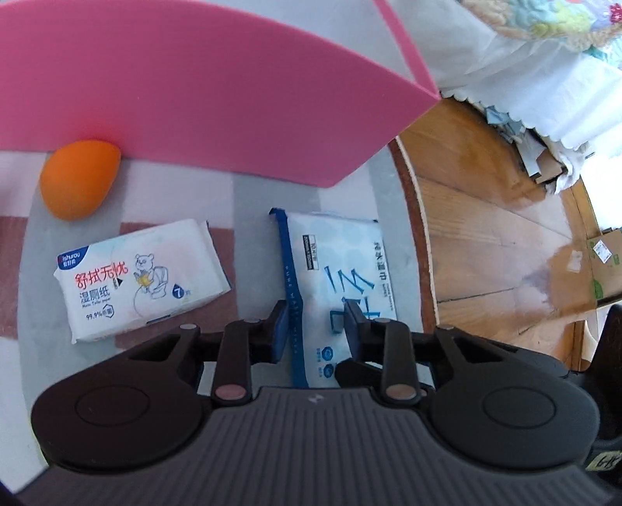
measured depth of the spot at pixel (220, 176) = 7.0 inches
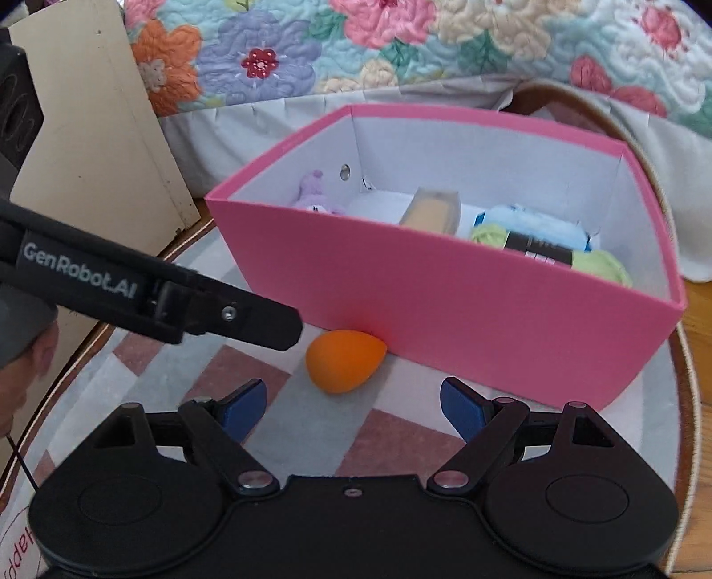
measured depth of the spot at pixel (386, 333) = 8.5 inches
